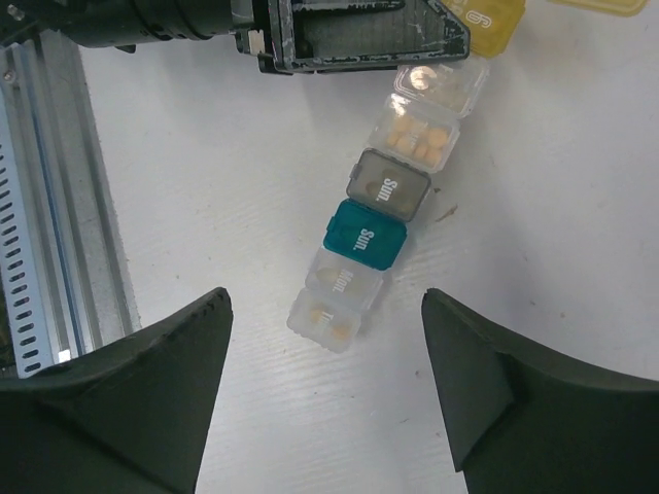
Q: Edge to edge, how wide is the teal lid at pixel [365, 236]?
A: about 27 millimetres
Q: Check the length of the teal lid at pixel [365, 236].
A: about 39 millimetres
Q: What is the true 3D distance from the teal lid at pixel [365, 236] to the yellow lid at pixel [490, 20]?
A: about 115 millimetres
